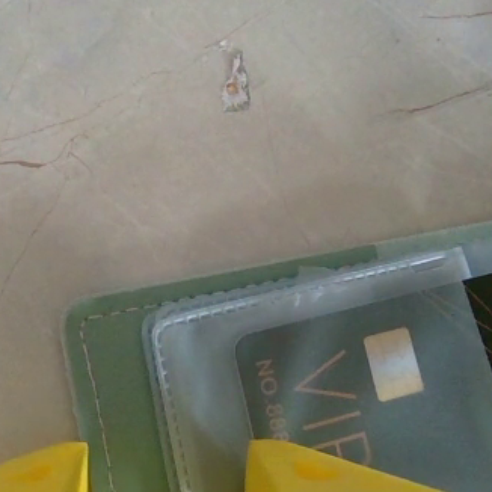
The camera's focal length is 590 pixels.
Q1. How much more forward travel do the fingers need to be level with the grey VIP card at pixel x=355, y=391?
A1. For the fingertips to be even with the grey VIP card at pixel x=355, y=391, the arm must advance 1.0 centimetres.

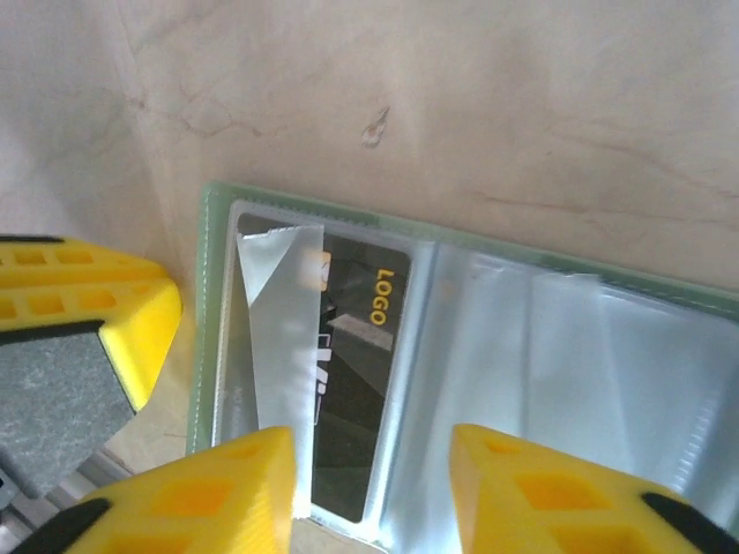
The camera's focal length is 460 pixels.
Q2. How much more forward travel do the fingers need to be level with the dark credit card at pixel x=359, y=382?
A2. For the fingertips to be even with the dark credit card at pixel x=359, y=382, the arm must advance 3.3 centimetres.

